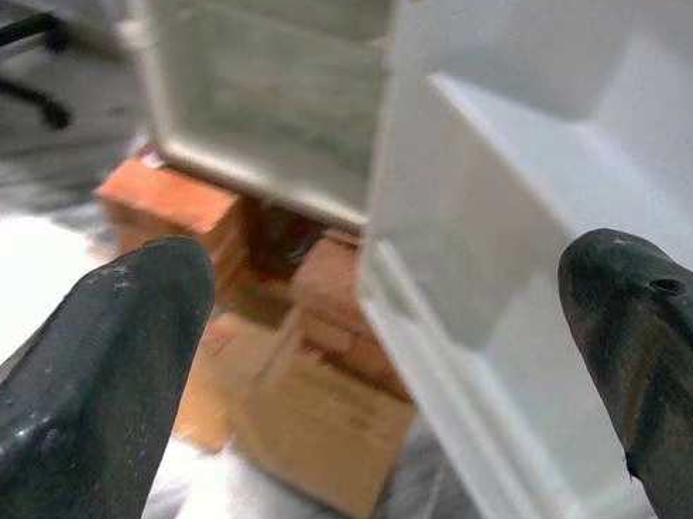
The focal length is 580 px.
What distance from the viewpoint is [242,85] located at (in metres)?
0.844

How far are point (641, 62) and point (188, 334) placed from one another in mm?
353

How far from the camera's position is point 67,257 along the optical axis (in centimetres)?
101.5

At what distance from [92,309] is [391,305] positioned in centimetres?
55.1

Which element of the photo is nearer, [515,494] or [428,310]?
[515,494]

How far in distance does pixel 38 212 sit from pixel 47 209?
1.5 cm

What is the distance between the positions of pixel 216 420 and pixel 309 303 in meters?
0.224

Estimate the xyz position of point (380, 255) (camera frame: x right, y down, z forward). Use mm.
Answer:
(35, -3, 593)

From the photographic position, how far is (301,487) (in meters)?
0.790

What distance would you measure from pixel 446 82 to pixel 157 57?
484 millimetres

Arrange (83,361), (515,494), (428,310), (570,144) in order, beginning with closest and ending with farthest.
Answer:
(83,361) < (570,144) < (515,494) < (428,310)

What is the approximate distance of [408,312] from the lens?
599 mm

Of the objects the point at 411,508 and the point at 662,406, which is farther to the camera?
the point at 411,508

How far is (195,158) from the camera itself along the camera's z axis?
0.863 meters

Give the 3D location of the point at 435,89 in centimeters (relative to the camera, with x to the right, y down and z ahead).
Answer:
(6.8, -12.9, 43.1)

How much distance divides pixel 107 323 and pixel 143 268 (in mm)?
14

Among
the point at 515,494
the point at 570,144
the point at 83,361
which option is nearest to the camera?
the point at 83,361

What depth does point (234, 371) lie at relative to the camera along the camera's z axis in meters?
0.897

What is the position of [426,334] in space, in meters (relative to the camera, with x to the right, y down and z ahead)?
(0.081, 0.076, 0.580)

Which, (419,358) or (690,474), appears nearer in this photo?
(690,474)

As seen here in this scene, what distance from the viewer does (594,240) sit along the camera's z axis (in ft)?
0.320

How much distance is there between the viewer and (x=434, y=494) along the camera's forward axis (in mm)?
825

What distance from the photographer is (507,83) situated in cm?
41.5
